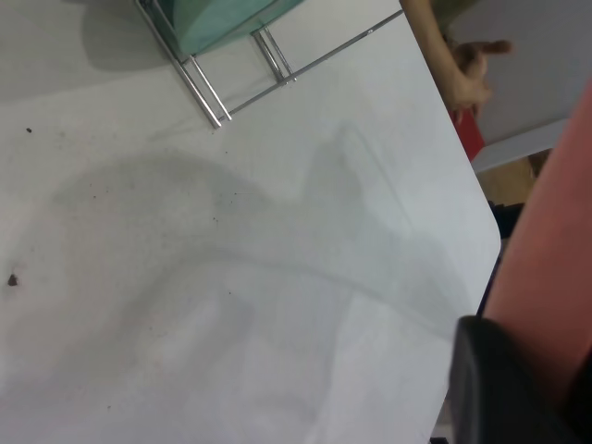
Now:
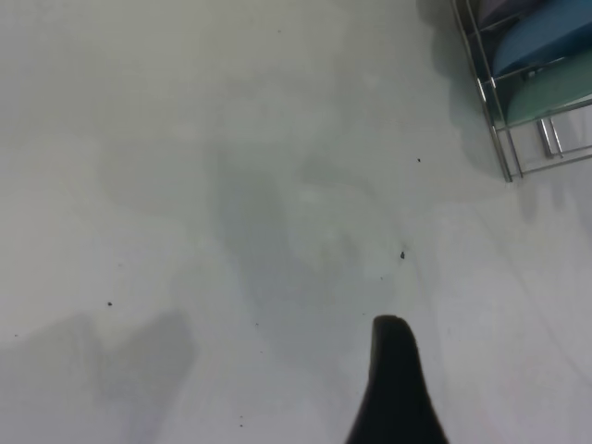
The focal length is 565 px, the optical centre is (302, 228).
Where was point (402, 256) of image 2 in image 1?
[15, 281]
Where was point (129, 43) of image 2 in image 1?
out of view
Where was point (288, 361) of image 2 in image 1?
out of view
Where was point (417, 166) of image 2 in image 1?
[28, 138]
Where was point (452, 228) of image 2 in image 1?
[121, 212]
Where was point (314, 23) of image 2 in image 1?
out of view
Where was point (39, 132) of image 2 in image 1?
out of view
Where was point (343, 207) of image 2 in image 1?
out of view
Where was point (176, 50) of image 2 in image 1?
out of view
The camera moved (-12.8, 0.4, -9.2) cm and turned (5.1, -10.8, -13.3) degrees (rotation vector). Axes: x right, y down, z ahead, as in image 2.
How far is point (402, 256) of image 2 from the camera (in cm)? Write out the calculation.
Match in image 1: (15, 281)
Lens distortion: small
Without the rotation = (15, 281) rotated by (-5.1, 10.8, 13.3) degrees = (127, 275)
Parallax in x = 127 − 402 = -275 px
Pixels from centre = 127 − 302 = -175 px
Depth = (focal length × move right − pixels from centre × move ahead) / parallax = (565 × (-12.8) − (-175) × (-9.2)) / (-275) = (-7232 − 1610) / (-275) = -8842 / (-275) = 32.2 cm
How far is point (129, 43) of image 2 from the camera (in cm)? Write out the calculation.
Match in image 1: out of view, so can't triangulate
Depth by eye ≈ 22.5 cm
